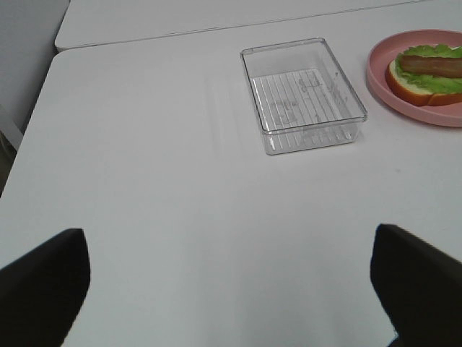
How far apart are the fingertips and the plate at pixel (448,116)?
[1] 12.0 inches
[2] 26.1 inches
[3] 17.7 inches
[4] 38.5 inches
[3] 17.7 inches
